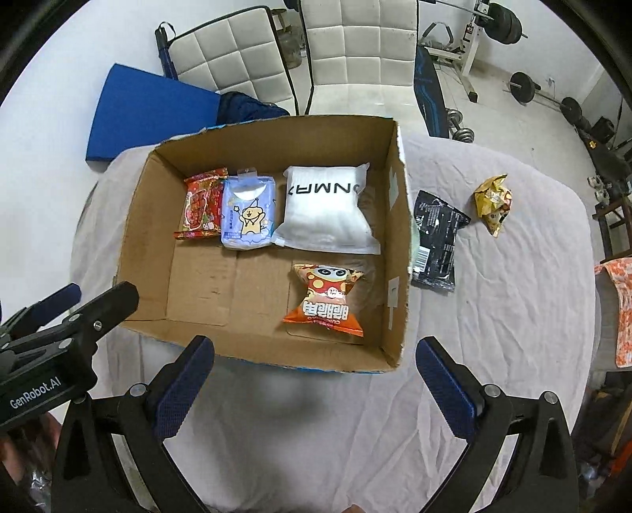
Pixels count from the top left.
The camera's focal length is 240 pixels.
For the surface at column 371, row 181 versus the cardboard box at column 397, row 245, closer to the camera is the cardboard box at column 397, row 245.
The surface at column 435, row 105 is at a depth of 98 centimeters.
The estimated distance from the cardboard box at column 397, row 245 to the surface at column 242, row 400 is 28 centimeters.
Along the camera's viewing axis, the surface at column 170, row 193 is 33 centimeters out.
